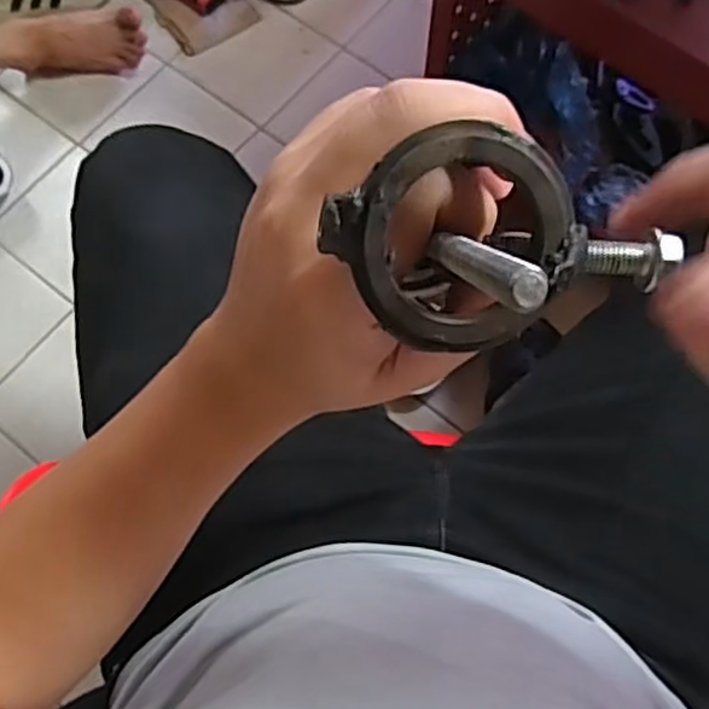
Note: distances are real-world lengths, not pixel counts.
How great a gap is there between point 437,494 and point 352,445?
72 mm

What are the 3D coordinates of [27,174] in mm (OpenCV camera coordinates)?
(-479, -257, 1139)

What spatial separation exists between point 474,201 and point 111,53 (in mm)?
1153

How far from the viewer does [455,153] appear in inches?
6.64

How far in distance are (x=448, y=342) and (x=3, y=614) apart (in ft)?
0.734

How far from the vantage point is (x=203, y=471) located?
27.9 cm

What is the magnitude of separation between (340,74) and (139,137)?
0.692 m

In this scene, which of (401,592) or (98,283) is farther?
(98,283)

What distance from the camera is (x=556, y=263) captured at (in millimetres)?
175

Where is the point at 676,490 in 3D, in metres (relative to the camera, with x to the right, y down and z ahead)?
(0.178, 0.077, 0.420)

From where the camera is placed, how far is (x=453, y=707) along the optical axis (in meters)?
0.286

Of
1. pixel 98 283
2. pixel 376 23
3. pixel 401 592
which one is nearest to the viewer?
pixel 401 592

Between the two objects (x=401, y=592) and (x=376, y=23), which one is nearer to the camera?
(x=401, y=592)

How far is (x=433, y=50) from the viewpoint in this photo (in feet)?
3.133

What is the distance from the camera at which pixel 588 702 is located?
1.030ft

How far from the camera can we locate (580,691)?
31.8 centimetres

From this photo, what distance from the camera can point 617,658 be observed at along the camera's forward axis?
0.363m

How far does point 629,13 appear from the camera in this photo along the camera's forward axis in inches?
31.74

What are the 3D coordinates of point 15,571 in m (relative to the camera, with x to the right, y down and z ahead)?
(-0.136, 0.088, 0.294)

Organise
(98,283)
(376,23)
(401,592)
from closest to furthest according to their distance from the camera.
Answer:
(401,592) → (98,283) → (376,23)

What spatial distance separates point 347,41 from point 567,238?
1162 mm

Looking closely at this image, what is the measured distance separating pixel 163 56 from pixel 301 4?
234 mm
